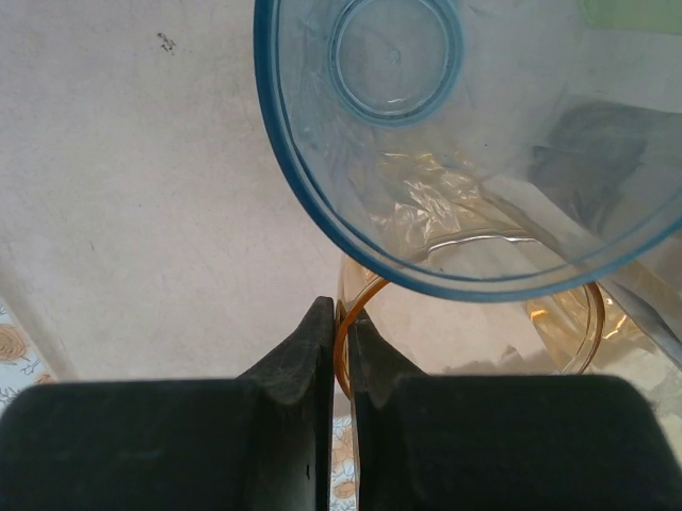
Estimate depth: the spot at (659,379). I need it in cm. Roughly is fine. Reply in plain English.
It's roughly 28cm from the lens.
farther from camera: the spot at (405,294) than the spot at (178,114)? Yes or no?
yes
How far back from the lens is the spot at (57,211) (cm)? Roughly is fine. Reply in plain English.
21cm.
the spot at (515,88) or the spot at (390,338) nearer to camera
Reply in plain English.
The spot at (515,88) is closer to the camera.
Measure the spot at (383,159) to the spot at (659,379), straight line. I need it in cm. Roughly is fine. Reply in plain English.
About 24cm, straight-line.
